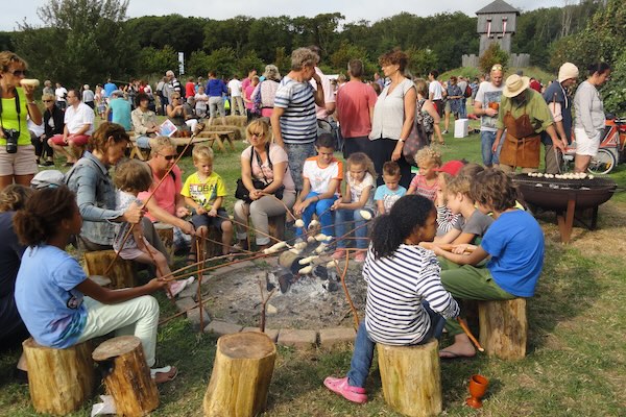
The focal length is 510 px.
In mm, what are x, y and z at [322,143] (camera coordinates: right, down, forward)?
(98, -644, 5086)

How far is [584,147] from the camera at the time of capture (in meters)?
6.48

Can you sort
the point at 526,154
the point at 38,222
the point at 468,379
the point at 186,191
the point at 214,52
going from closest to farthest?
the point at 38,222 → the point at 468,379 → the point at 186,191 → the point at 526,154 → the point at 214,52

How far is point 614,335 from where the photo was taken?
370 centimetres

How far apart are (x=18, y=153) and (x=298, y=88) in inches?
114

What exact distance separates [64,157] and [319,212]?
8.09 m

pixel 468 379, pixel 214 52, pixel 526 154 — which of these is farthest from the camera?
pixel 214 52

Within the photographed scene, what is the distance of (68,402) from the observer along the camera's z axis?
2840 millimetres

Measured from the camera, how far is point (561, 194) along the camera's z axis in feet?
18.1

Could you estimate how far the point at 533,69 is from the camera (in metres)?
47.2

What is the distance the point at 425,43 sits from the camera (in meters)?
71.6

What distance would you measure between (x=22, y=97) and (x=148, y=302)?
3.38 metres

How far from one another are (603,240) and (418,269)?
4.08 meters

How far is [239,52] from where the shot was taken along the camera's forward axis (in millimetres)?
52312

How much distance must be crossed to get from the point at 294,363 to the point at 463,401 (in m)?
1.07

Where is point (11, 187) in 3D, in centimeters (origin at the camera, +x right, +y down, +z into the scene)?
(-198, -14, 339)

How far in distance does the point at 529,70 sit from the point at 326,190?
152 feet

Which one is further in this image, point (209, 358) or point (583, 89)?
point (583, 89)

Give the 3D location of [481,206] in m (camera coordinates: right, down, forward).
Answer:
(1.14, -0.01, 3.49)

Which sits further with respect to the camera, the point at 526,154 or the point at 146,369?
the point at 526,154

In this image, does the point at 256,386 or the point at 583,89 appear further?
the point at 583,89

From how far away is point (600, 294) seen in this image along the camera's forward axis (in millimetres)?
4391

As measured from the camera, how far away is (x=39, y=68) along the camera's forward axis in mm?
27672
